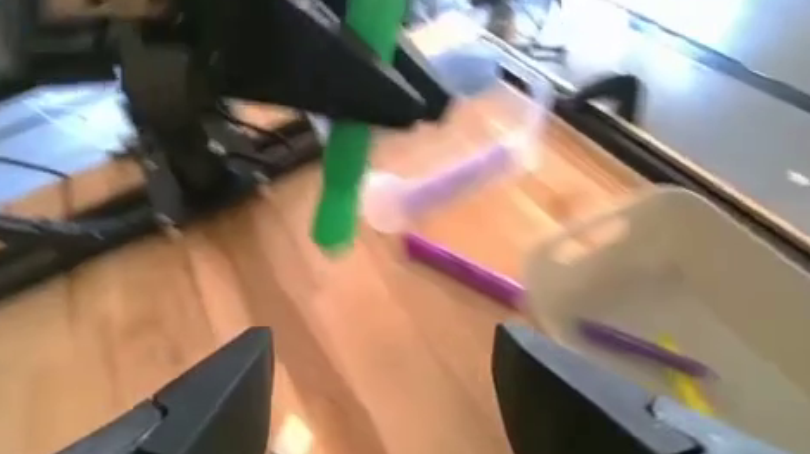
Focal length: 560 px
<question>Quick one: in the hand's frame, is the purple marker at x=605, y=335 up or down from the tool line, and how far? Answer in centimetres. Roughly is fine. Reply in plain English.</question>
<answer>The gripper's vertical error to the purple marker at x=605, y=335, expressed in its own frame, is 14 cm down.</answer>
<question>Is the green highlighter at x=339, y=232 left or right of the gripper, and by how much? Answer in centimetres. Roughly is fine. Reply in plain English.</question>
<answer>Centering the tool tip on the green highlighter at x=339, y=232 calls for a sideways translation of 1 cm to the left.</answer>
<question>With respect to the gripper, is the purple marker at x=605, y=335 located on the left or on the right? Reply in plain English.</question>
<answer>In the photo, the purple marker at x=605, y=335 is found to the right of the gripper.</answer>
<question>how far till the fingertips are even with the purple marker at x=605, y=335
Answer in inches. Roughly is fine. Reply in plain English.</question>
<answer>Along where the gripper points, the separation between its tips and the purple marker at x=605, y=335 is 10 in.</answer>
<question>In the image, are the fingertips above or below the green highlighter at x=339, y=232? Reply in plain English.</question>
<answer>The fingertips appear below the green highlighter at x=339, y=232 in the image.</answer>
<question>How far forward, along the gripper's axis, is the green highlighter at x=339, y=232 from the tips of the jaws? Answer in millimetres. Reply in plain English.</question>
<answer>In the gripper's forward direction, the gap from the tips to the green highlighter at x=339, y=232 measures 99 mm.</answer>
